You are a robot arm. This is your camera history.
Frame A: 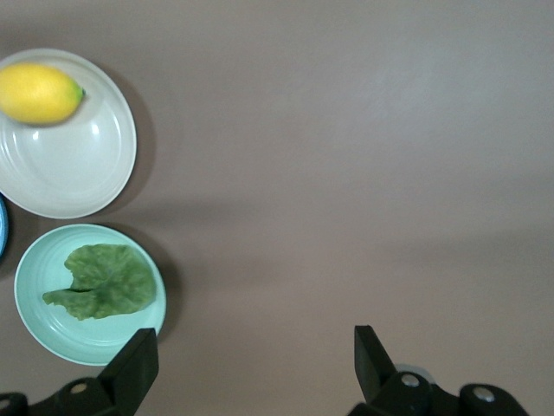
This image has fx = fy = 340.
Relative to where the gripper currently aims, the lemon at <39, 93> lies 25.6cm left and 16.5cm up.
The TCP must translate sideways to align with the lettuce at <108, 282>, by 21.4cm left.
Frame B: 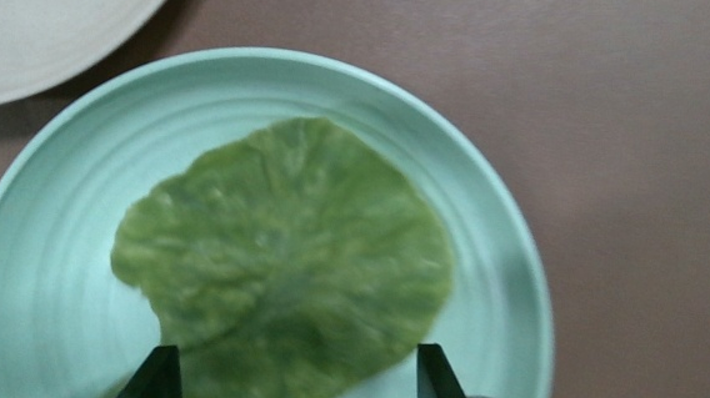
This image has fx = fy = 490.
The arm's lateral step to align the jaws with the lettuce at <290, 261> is 0.3cm left.
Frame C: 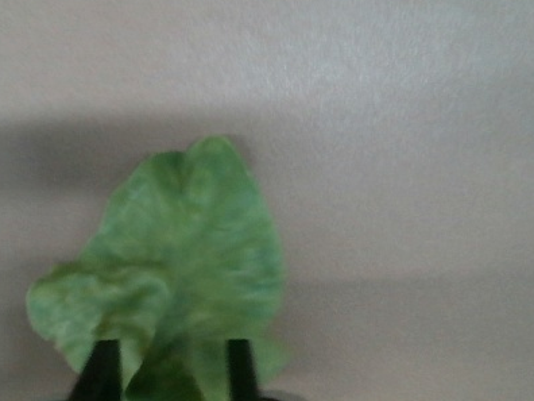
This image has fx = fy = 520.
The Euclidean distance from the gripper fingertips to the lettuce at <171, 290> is 2.3cm.
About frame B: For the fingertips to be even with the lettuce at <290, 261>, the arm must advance 0.7cm.
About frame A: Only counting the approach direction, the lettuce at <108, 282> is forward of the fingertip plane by 27.6cm.
